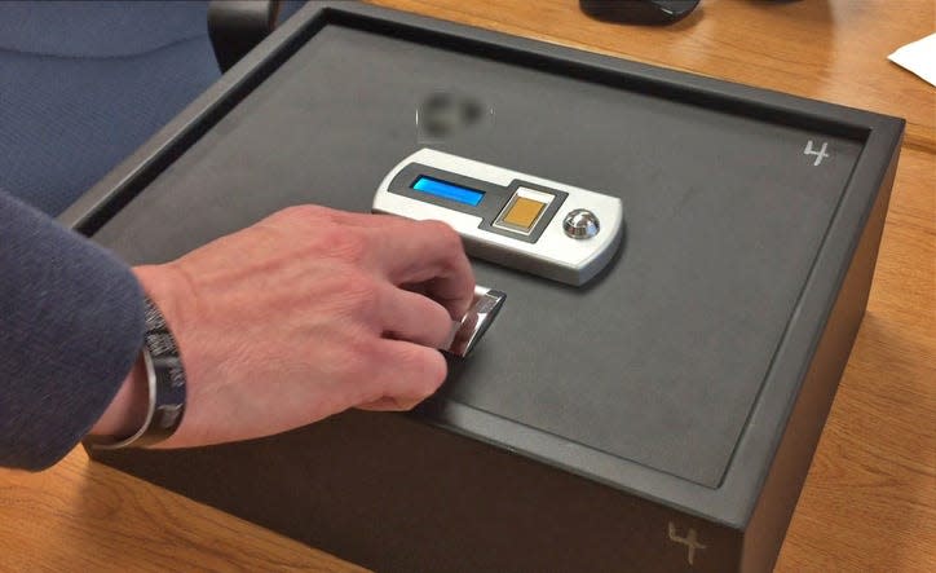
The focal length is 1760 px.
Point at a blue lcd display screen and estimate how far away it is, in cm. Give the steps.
Position in the image: (447, 190)
Endpoints: (414, 183), (482, 198)
Span in pixels = sqrt((482 - 414)^2 + (198 - 183)^2) = 70 px
Actual span: about 3.5 cm
Distance = focal length * actual span / span in pixels = 1760 * 3.5 / 70 = 88.0 cm
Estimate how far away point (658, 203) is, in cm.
87.9
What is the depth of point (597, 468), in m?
0.74
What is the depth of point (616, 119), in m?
0.94
